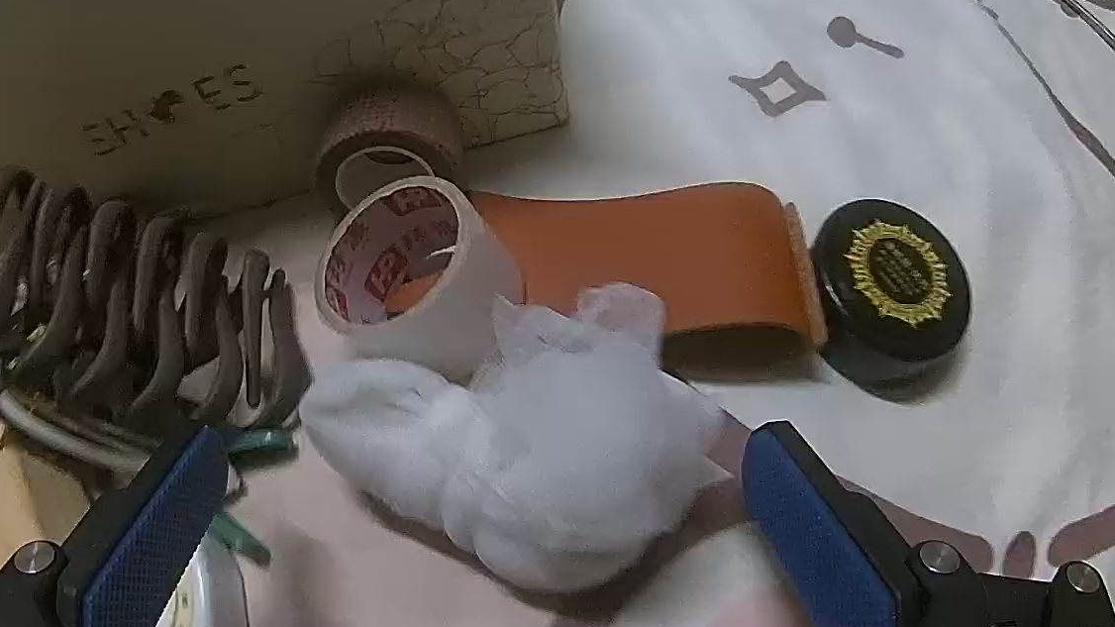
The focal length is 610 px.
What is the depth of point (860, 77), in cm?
18.9
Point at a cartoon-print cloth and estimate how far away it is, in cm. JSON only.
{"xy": [770, 18], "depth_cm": 21.7}
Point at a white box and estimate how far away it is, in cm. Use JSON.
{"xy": [160, 32], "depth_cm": 14.2}
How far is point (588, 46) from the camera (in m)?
0.220
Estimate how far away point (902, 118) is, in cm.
17.4
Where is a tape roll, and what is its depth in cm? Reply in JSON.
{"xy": [413, 228], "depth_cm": 15.7}
